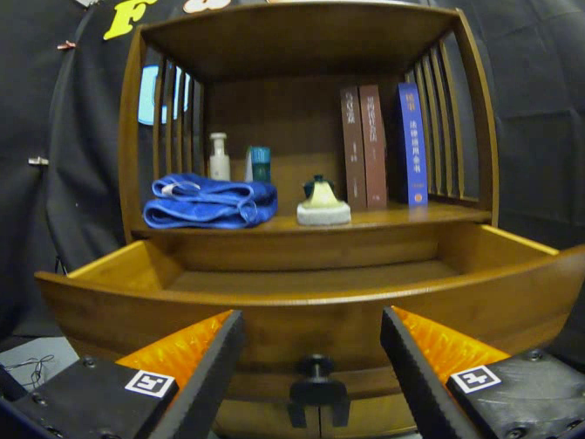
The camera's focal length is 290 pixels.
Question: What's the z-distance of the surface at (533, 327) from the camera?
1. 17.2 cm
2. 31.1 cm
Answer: 1. 17.2 cm

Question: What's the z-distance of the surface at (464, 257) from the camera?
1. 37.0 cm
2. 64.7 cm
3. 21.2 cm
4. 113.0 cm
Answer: 1. 37.0 cm

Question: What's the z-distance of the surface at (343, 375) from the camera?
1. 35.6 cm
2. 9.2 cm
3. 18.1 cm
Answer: 3. 18.1 cm

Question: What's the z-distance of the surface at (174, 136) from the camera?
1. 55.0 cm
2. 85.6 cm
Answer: 1. 55.0 cm

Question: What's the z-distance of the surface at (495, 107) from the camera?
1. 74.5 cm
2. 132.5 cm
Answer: 1. 74.5 cm

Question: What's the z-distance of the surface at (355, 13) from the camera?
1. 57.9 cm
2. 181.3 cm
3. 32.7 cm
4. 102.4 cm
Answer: 3. 32.7 cm

